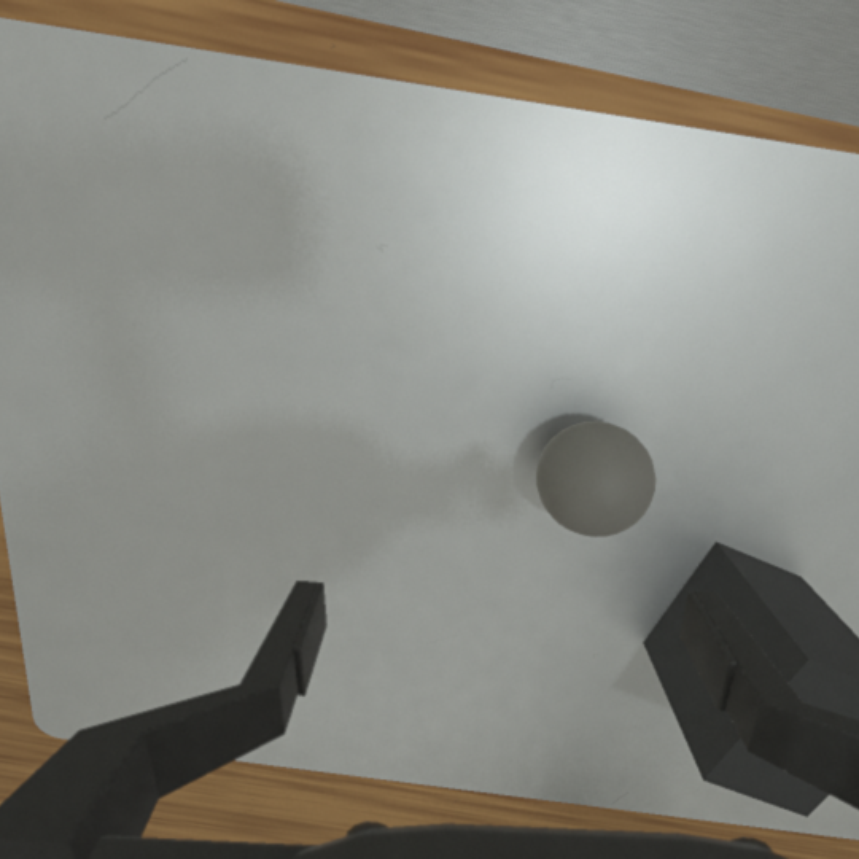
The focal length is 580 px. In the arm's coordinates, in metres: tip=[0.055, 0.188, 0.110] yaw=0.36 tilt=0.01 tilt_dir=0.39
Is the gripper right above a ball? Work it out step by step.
Ball: pixel (595, 479)
Where the gripper would land: (475, 402)
Offset right in the picture ≈ 0.039 m
Offset up in the picture ≈ -0.014 m
Picture right, in the arm's axes = (cos(yaw), sin(yaw)) = (cos(0.36), sin(0.36)) = (0.936, 0.352)
Picture up, in the arm's axes = (-sin(yaw), cos(yaw)) = (-0.352, 0.936)
Move = offset right × picture right + offset up × picture up = 0.039 × (0.936, 0.352) + (-0.014) × (-0.352, 0.936) = (0.041, 0.001) m
Target = tip + move = (0.055, 0.188) + (0.041, 0.001) = (0.096, 0.189) m
Length of the move = √(0.041² + 0.001²) = 0.041 m
Lined up (within 0.02 m)? 0.041 ≥ 0.02, so no
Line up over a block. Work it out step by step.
Block: pixel (797, 652)
Where the gripper would land: (475, 402)
Offset right in the picture ≈ 0.104 m
Offset up in the picture ≈ -0.063 m
Picture right, in the arm's axes = (cos(yaw), sin(yaw)) = (cos(0.36), sin(0.36)) = (0.936, 0.352)
Picture up, in the arm's axes = (-sin(yaw), cos(yaw)) = (-0.352, 0.936)
Move = offset right × picture right + offset up × picture up = 0.104 × (0.936, 0.352) + (-0.063) × (-0.352, 0.936) = (0.120, -0.022) m
Target = tip + move = (0.055, 0.188) + (0.120, -0.022) = (0.175, 0.166) m
Length of the move = √(0.120² + (-0.022)²) = 0.122 m
Lined up before moving (within 0.02 m)? 0.122 ≥ 0.02, so no
